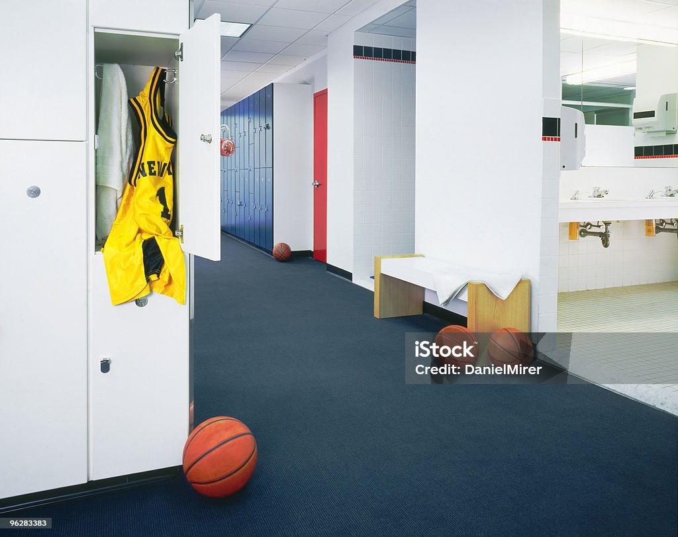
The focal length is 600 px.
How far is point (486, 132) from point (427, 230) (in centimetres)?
105

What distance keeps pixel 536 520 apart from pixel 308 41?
6.35m

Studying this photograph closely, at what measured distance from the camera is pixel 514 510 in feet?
6.50

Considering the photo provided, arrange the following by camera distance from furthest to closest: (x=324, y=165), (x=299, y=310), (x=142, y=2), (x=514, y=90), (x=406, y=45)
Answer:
(x=324, y=165) > (x=406, y=45) > (x=299, y=310) > (x=514, y=90) > (x=142, y=2)

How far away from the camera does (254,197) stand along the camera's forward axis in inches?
382

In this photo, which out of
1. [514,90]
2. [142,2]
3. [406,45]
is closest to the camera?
[142,2]

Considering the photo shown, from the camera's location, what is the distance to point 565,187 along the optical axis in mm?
5051

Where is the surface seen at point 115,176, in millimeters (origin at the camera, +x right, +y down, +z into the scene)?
(-793, -327, 2127)

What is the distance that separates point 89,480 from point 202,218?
1.01 m

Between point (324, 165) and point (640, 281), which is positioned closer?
point (640, 281)

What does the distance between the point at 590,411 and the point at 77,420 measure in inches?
87.4

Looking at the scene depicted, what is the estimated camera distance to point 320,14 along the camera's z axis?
236 inches

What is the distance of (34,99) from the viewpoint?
1.90 metres

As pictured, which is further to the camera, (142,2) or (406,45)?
(406,45)

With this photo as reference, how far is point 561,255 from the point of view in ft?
17.0

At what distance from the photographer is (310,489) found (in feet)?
6.98

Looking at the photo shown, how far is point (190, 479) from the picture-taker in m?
2.02

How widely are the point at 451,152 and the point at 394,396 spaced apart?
7.08 feet

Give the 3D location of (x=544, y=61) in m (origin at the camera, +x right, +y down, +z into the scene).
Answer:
(1.21, -1.22, 3.52)

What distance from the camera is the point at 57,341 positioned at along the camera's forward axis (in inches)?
79.4

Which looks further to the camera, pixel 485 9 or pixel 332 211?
pixel 332 211

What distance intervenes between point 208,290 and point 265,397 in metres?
3.13

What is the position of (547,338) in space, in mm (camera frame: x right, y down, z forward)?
(1292, 436, 3721)
